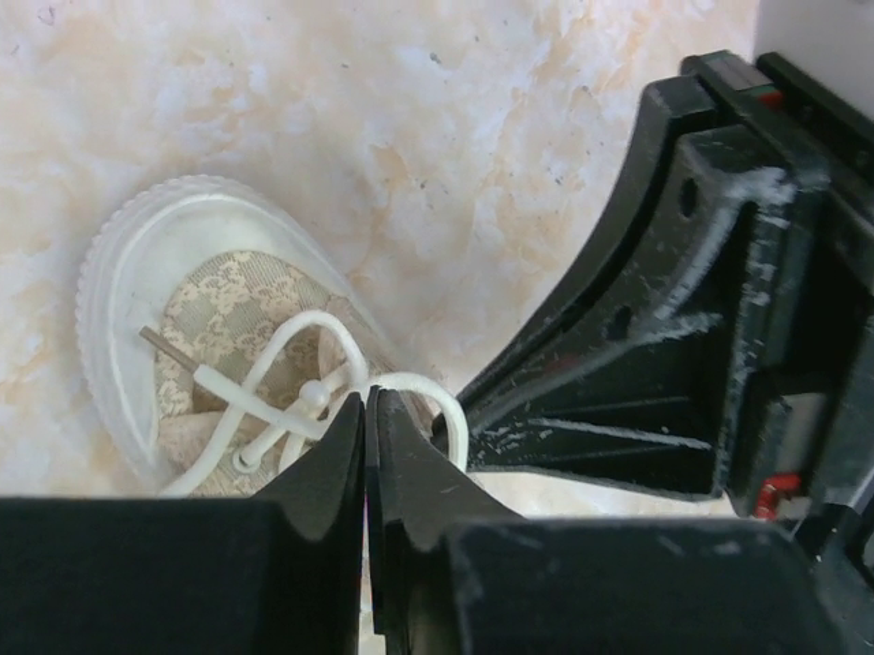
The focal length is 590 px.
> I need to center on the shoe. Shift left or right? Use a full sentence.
The shoe lies to the gripper's left.
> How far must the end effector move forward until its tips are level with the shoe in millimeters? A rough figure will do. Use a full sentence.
Depth-wise, along the approach, the shoe lies in front of the fingers by 42 mm.
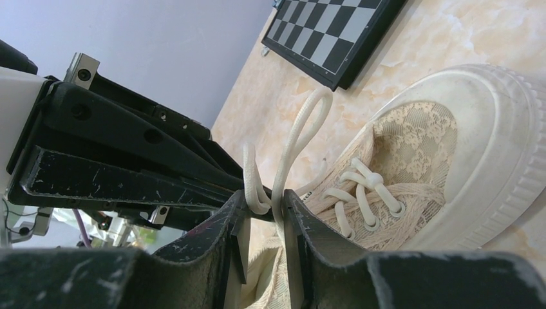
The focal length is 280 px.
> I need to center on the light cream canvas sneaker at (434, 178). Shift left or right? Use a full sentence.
The light cream canvas sneaker lies to the gripper's right.
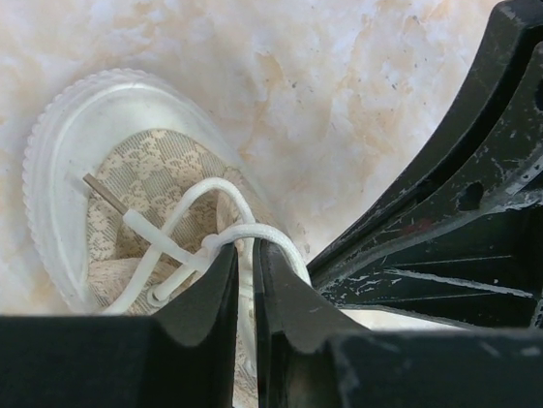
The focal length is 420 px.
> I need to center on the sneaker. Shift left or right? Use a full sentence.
The sneaker lies to the gripper's left.
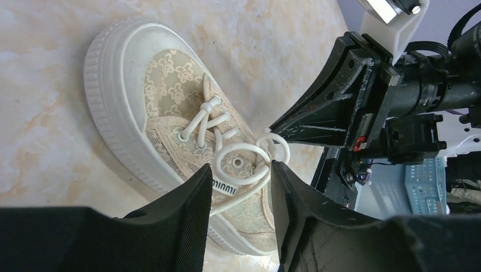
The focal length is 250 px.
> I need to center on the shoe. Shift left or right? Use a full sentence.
The shoe lies to the gripper's left.
